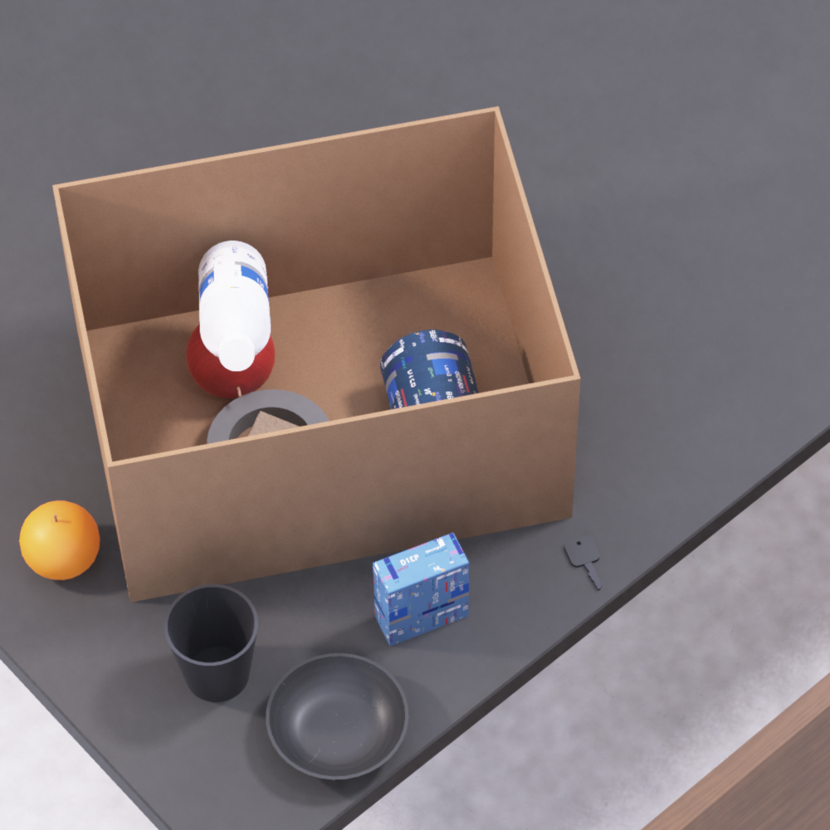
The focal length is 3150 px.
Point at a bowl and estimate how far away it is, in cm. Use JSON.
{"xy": [337, 716], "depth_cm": 270.2}
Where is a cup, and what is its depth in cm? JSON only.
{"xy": [212, 640], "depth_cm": 273.4}
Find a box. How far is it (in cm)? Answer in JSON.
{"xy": [421, 588], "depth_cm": 268.6}
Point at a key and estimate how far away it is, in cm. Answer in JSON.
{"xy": [583, 556], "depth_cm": 278.9}
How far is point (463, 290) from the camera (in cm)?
295.2
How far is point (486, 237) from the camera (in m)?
2.947
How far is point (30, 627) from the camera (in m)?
2.759
